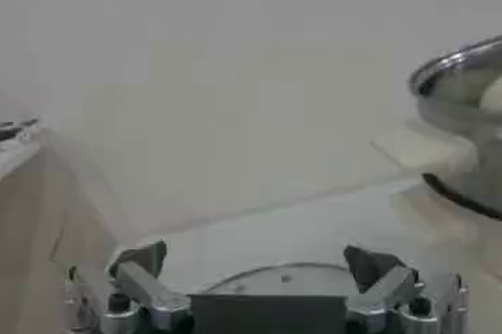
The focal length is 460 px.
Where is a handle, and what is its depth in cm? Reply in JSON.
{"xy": [423, 150], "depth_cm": 30.3}
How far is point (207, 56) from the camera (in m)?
0.68
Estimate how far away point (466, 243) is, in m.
0.32
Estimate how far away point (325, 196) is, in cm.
72.2
